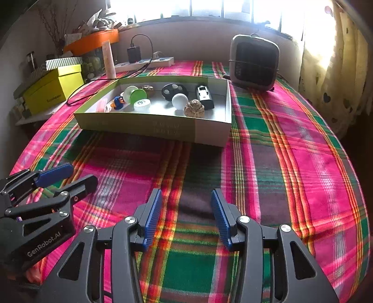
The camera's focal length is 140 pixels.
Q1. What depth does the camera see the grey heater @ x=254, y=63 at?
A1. approx. 243 millimetres

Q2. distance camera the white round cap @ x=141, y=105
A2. approx. 198 millimetres

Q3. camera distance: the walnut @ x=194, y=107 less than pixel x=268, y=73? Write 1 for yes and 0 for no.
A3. 1

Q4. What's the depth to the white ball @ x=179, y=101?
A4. approx. 207 millimetres

